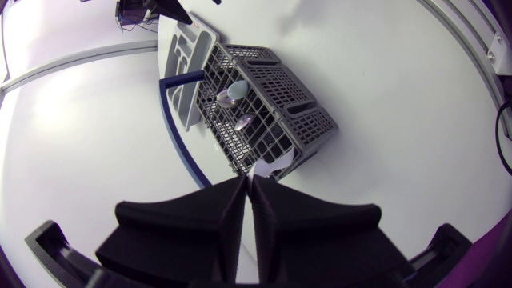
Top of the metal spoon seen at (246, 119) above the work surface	14.5 cm
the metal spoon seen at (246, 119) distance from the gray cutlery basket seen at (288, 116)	5.3 cm
